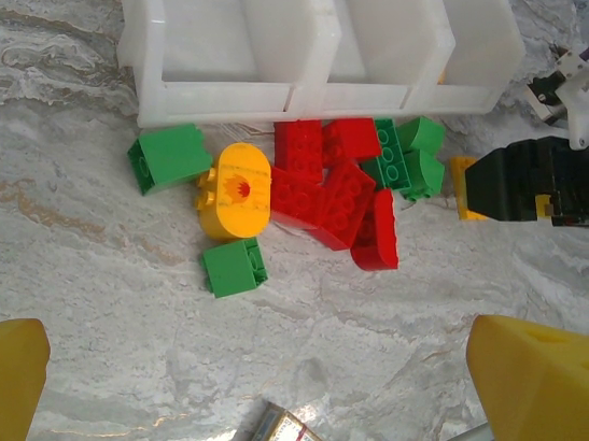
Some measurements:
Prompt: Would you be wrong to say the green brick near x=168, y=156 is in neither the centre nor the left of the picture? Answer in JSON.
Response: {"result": "yes"}

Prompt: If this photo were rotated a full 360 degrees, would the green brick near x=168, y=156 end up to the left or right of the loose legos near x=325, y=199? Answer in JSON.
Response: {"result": "left"}

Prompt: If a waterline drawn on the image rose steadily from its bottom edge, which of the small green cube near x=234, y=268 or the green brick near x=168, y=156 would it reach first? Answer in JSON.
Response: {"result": "the small green cube"}

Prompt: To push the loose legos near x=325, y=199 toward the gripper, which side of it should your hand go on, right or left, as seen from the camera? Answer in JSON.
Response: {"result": "right"}

